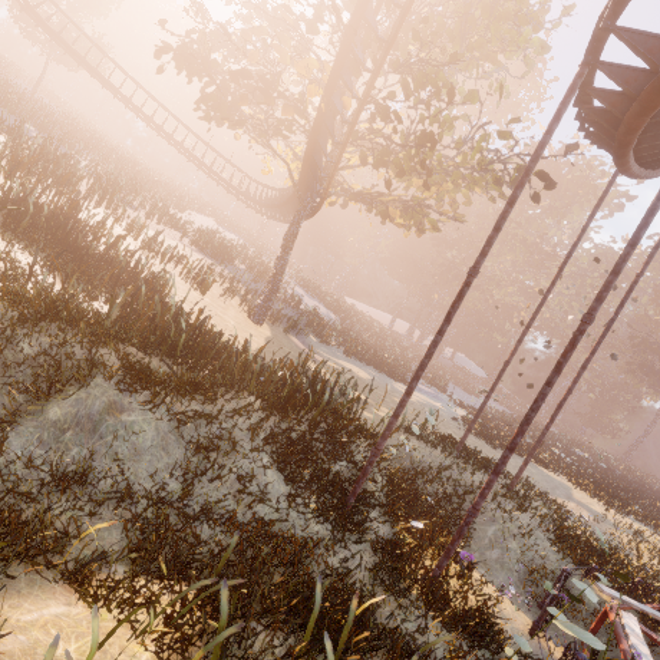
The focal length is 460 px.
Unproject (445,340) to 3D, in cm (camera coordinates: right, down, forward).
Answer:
(1772, 202, 7325)

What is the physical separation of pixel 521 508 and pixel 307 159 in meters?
15.1

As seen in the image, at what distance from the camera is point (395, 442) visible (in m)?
14.6

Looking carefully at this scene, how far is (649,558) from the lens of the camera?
1773 cm

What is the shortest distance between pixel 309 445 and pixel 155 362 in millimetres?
4018

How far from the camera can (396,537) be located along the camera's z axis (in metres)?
9.91

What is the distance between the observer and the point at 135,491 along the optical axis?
6943mm

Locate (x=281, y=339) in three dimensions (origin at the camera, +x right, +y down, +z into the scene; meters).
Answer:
(-2.44, 0.54, 22.51)

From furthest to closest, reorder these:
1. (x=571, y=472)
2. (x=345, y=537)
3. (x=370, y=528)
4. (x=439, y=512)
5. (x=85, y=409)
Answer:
(x=571, y=472) → (x=439, y=512) → (x=370, y=528) → (x=345, y=537) → (x=85, y=409)

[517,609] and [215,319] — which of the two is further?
[215,319]

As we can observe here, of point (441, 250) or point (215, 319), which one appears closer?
point (215, 319)

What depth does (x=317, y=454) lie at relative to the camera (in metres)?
10.1

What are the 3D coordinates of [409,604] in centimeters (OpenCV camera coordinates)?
(129, 452, 728)

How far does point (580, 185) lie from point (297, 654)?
7214cm

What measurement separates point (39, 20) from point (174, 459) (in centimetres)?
3519

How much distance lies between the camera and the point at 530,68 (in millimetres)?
23366

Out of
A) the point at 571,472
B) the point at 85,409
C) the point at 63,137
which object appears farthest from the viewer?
the point at 63,137

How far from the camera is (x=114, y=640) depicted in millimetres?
4449

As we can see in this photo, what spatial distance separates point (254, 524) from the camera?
25.4 ft

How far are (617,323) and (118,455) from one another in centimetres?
7764

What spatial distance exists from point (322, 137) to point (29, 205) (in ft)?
34.7

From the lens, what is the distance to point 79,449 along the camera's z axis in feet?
22.5

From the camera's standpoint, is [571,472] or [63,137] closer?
[571,472]
